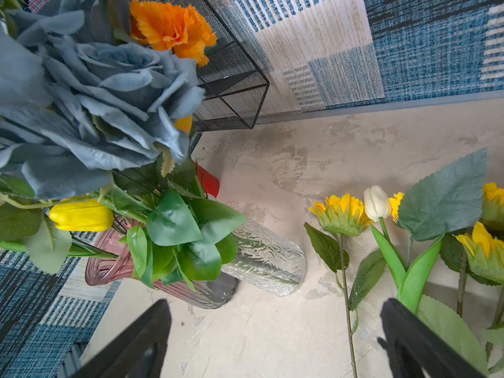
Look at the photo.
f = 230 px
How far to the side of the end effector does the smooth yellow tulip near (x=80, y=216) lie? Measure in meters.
0.173 left
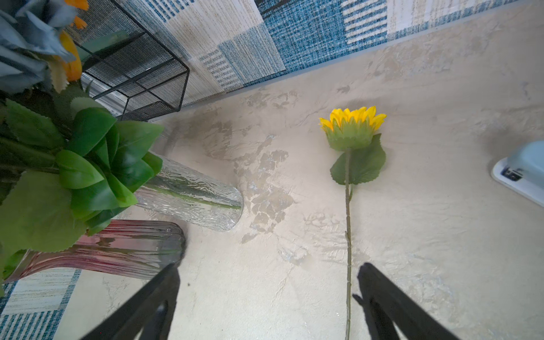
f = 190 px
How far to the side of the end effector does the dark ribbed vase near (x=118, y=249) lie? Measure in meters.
0.243 left
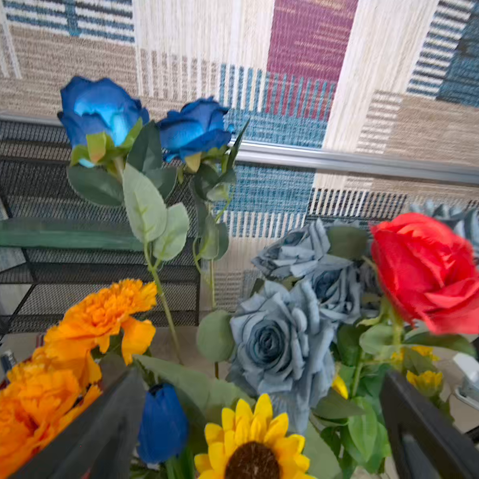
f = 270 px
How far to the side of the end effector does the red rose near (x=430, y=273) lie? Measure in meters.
0.095 right
